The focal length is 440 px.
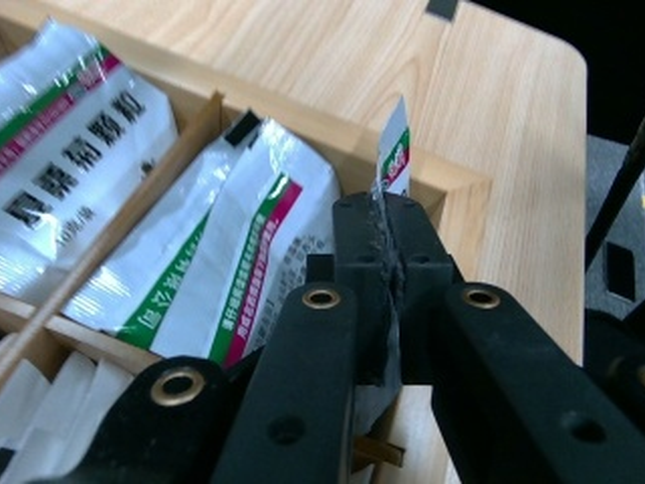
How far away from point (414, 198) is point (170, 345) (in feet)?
0.221

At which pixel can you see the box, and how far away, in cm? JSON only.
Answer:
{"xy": [464, 192], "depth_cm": 11.8}

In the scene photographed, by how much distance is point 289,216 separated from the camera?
117mm

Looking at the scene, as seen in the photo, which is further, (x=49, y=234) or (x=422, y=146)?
(x=422, y=146)

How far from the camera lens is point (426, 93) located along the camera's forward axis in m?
0.261

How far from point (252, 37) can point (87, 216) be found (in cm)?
19.2

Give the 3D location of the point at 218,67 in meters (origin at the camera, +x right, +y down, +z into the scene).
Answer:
(-0.056, -0.095, 0.240)

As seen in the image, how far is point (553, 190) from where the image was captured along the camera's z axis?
0.235 meters

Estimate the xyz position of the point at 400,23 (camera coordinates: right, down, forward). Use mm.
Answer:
(53, -150, 296)

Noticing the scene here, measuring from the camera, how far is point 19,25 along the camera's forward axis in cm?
12.4

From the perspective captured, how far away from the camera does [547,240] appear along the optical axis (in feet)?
0.705

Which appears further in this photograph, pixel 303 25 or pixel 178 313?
pixel 303 25

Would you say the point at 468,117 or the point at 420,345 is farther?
the point at 468,117

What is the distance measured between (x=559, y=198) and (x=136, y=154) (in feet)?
0.699

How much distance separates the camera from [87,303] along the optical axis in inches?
3.45

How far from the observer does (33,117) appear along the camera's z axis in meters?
0.104

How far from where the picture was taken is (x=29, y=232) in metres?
0.099

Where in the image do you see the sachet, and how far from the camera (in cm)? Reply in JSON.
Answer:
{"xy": [396, 164], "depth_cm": 10.6}

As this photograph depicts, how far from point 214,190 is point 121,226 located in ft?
0.078
